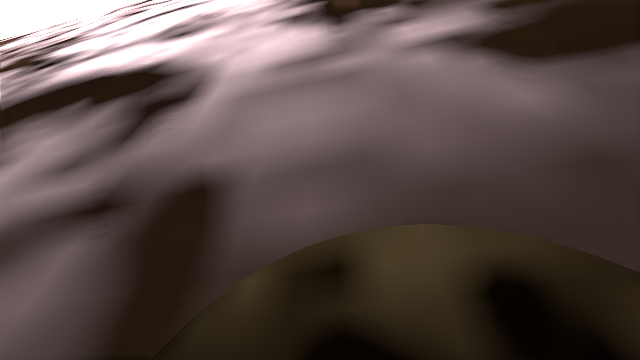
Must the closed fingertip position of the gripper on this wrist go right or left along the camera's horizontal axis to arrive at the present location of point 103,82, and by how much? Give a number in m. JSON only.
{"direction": "left", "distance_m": 0.044}

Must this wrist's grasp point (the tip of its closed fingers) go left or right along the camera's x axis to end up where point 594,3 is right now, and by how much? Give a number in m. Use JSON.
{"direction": "right", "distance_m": 0.030}

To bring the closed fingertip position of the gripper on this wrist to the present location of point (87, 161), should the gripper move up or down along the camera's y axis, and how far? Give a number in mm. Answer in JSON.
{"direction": "down", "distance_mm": 17}

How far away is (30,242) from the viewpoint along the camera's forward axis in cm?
2.6

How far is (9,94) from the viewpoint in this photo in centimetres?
7.6

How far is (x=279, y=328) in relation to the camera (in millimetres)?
29

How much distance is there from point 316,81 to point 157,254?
26 mm

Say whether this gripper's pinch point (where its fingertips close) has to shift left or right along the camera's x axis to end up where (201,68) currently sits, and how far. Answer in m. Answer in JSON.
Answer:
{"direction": "left", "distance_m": 0.022}

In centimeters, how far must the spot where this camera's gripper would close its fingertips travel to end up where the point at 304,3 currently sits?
7.8

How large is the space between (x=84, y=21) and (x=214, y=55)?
20.0cm

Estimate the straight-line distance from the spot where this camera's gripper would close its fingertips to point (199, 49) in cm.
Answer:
9.3

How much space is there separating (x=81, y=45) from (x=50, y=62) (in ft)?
0.062

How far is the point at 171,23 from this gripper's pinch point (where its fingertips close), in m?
0.077

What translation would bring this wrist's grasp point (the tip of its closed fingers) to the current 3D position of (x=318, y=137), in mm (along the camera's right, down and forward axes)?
(-3, 15, -128)

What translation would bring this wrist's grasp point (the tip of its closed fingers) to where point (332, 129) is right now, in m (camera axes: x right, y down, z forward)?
(-0.001, 0.015, -0.127)

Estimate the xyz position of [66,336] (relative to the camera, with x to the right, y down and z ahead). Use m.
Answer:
(-0.014, 0.009, 0.018)

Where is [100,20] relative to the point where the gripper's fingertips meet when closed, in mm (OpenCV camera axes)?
(-121, -67, 24)

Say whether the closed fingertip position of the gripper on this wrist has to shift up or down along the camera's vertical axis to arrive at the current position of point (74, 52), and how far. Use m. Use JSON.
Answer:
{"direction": "up", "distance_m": 0.021}

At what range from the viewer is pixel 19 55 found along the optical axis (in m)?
0.135

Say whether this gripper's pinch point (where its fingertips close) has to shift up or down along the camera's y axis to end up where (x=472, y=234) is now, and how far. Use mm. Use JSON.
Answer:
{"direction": "down", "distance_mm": 24}
